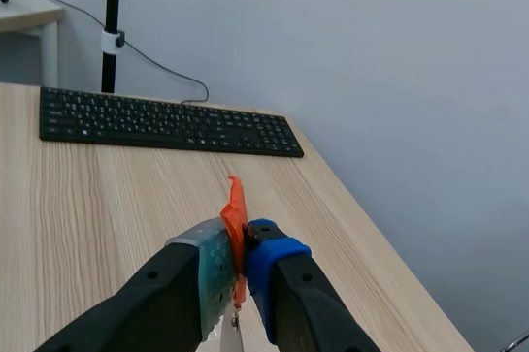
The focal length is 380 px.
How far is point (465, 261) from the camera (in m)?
0.874
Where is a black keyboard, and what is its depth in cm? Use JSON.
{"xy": [170, 120], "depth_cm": 61.0}
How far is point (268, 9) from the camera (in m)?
0.702
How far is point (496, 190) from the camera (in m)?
0.765
